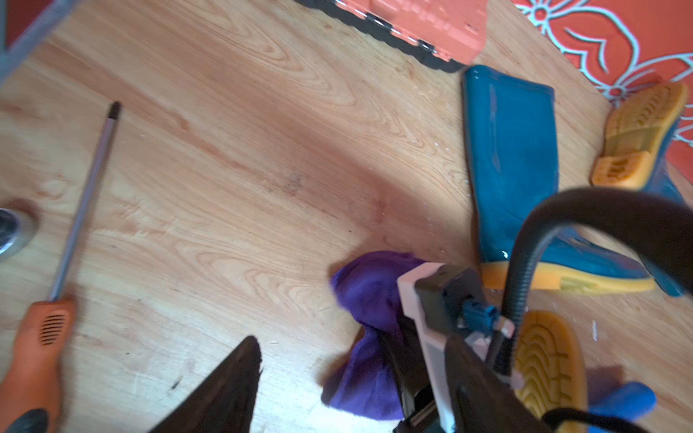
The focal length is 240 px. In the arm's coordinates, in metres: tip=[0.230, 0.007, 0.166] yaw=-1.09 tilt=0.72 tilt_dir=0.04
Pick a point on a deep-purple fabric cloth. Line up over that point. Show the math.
Deep-purple fabric cloth: at (359, 390)
Where the gripper would land: (295, 290)
Error right in the image ≈ 0.062 m
Error up in the image ≈ -0.087 m
Image right, in the arm's axes = (cos(yaw), sin(yaw)) = (cos(-1.09), sin(-1.09)) = (0.462, -0.887)
Image up, in the arm's axes = (-sin(yaw), cos(yaw)) = (0.887, 0.462)
Move = error right × image right + error up × image up = 0.062 × (0.462, -0.887) + (-0.087) × (0.887, 0.462) = (-0.049, -0.095) m
Goal = tip + move = (0.230, 0.007) + (-0.049, -0.095) = (0.181, -0.088) m
Distance to move = √((-0.049)² + (-0.095)²) = 0.107 m
Lined up already (within 0.02 m)? 0.107 ≥ 0.02, so no
